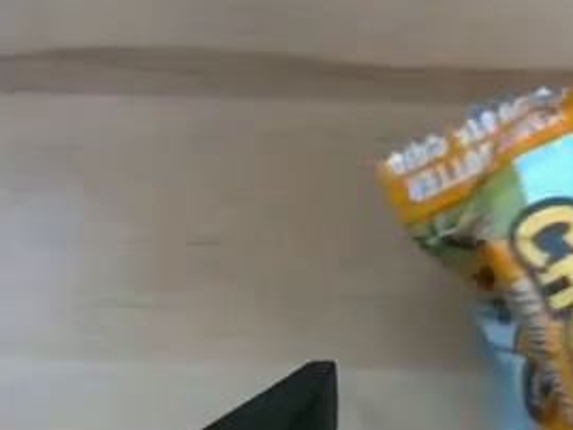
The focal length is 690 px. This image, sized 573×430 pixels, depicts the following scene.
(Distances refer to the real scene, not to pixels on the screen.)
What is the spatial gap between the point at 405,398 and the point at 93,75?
2.80 inches

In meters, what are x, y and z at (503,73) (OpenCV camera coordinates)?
(0.033, -0.021, 0.102)

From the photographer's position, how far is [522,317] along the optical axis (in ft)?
0.269

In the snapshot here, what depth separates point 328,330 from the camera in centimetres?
11.5

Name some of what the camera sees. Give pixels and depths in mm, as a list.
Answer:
- orange-wrapped granola bar (565,384): 82 mm

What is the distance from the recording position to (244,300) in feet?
0.385

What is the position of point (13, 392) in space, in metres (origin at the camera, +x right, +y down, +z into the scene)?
(-0.046, 0.031, 0.129)

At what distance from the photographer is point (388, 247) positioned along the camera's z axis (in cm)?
11.1

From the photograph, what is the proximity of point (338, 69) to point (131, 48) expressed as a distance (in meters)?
0.031

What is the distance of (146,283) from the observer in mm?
120

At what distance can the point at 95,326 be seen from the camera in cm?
12.4

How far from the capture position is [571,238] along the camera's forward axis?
0.079 metres

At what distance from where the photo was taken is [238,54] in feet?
0.361

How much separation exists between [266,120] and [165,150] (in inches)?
0.66

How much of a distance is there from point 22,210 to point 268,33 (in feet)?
0.162

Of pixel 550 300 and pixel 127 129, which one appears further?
pixel 127 129

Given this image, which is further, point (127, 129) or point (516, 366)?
point (127, 129)
